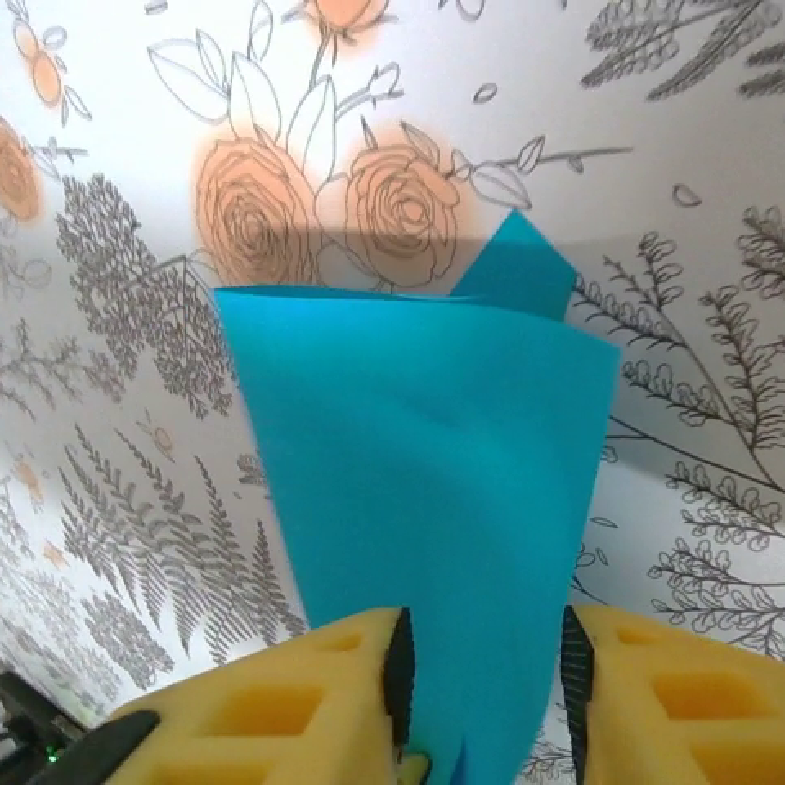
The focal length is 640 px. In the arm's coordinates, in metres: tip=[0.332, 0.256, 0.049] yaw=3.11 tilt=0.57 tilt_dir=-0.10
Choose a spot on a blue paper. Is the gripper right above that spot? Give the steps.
Blue paper: at (430, 429)
Going straight down, the gripper lands at: (578, 527)
Gap right in the image ~ -0.028 m
Gap up in the image ~ 0.015 m
Image right, in the arm's axes = (cos(yaw), sin(yaw)) = (cos(3.11), sin(3.11)) = (-1.000, 0.032)
Image up, in the arm's axes = (-sin(yaw), cos(yaw)) = (-0.032, -1.000)
Move = gap right * image right + gap up * image up = -0.028 * (-1.000, 0.032) + 0.015 * (-0.032, -1.000) = (0.028, -0.016) m
Target = tip + move = (0.332, 0.256) + (0.028, -0.016) = (0.360, 0.240) m
Length of the move = sqrt(0.028**2 + (-0.016)**2) = 0.032 m
Lined up (within 0.02 m)? 0.032 >= 0.02, so no
